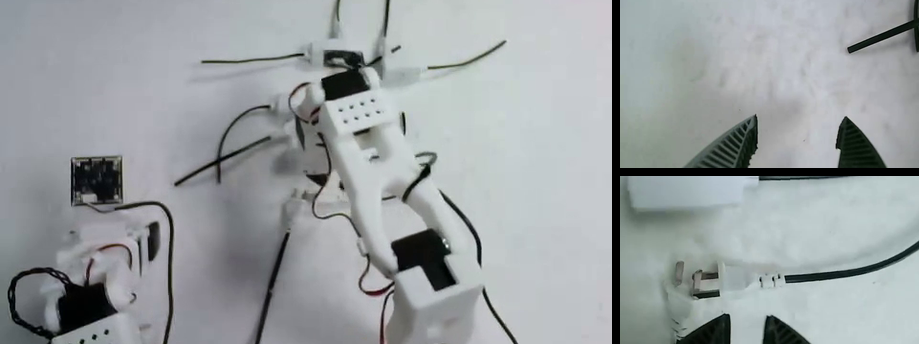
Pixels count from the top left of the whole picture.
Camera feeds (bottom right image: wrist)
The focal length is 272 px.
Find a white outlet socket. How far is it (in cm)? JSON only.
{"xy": [689, 183], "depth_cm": 11.9}
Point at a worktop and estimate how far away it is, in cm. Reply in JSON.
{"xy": [886, 328], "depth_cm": 18.5}
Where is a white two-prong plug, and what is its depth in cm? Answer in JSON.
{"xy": [725, 281], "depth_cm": 17.1}
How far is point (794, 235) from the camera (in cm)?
15.5
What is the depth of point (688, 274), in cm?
16.9
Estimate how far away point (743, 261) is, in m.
0.164
